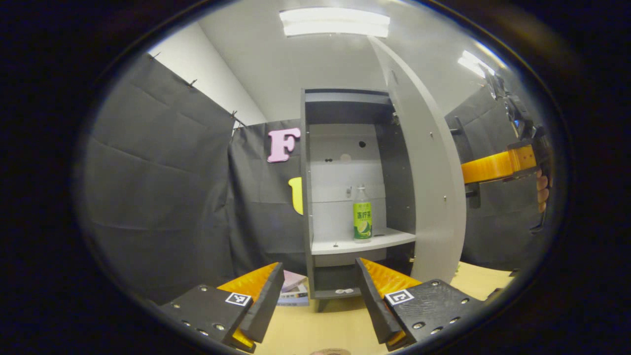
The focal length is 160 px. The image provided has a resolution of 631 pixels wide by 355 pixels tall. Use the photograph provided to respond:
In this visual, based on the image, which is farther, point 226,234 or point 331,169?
point 226,234

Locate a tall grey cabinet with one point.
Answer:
[306, 197]

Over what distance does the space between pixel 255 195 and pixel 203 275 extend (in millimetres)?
769

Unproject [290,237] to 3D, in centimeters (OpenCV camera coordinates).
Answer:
(-16.2, 45.1, 98.5)

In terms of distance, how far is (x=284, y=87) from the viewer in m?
2.292

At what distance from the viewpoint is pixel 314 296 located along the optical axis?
1.231ft

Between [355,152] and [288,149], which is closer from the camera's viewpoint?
[355,152]

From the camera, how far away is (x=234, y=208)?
1053mm

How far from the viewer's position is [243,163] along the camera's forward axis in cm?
119.2

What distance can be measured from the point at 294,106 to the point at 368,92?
2.757 m

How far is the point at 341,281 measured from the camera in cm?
47.3

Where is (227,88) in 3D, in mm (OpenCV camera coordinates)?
(-1225, -1444, 1639)

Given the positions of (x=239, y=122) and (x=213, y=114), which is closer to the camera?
(x=213, y=114)

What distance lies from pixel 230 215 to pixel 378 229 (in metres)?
1.002

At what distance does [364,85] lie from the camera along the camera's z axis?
2217 mm

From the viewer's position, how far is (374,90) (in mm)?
555

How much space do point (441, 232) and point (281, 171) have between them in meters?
1.092

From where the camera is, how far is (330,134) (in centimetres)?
82.3

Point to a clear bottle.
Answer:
(362, 217)
